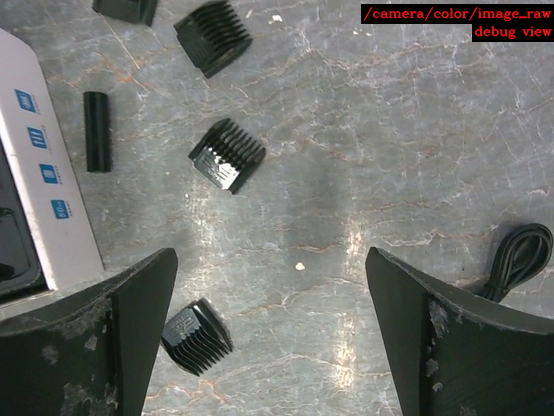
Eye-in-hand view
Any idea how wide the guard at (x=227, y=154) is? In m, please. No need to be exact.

about 0.05m

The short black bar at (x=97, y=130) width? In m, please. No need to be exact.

about 0.02m

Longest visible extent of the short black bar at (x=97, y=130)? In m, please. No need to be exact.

about 0.07m

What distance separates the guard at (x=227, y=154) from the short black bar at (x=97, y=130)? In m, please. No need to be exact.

about 0.11m

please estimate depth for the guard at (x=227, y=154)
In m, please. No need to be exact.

about 0.27m

